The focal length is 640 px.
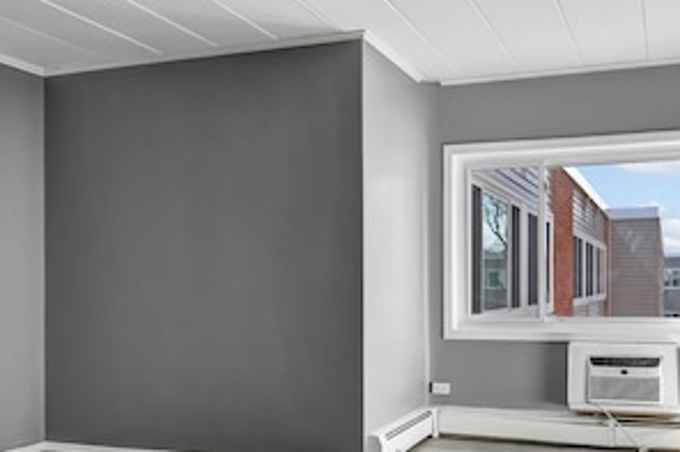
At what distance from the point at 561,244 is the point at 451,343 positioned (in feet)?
3.54

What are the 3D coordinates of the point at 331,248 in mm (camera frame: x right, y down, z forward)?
(-16, 138, 3769)

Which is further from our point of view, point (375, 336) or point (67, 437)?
point (67, 437)

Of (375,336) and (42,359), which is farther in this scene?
(42,359)

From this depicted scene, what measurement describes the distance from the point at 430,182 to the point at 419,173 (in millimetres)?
180

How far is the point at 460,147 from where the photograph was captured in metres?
4.57

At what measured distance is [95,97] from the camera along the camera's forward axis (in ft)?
15.2

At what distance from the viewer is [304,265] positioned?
3849 mm

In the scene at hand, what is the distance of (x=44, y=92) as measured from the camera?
4.82 meters

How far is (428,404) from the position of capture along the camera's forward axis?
4.47 m

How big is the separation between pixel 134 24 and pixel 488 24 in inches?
75.6

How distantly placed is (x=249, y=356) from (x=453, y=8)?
231 centimetres

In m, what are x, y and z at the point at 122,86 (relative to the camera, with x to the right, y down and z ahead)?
(-1.32, -0.88, 4.52)

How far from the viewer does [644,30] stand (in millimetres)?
3453

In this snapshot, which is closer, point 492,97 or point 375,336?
point 375,336

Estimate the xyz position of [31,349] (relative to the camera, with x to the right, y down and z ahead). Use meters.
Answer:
(-1.94, 0.82, 4.64)

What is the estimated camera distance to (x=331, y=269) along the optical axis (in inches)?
148

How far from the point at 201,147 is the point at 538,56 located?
2186mm

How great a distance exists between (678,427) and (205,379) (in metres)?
2.95

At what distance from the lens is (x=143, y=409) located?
14.1 ft

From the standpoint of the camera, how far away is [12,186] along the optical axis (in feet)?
15.1
